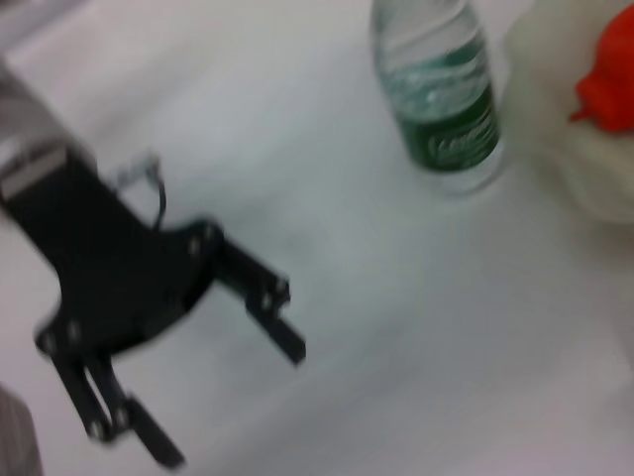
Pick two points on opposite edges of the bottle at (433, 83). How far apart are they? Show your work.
True size ≈ 5.8 cm
Edges: (382, 90), (489, 76)
Apparent size = sqrt((489 - 382)^2 + (90 - 76)^2) = 108 px
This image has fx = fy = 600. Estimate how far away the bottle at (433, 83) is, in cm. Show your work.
Depth = focal length * true size / apparent size = 600 * 5.8 / 108 = 32.2 cm
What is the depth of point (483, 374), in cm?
33.1
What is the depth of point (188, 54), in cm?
57.4
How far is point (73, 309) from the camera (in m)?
0.25
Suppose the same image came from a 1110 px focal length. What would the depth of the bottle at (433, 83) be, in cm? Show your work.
Depth = focal length * true size / apparent size = 1110 * 5.8 / 108 = 59.6 cm
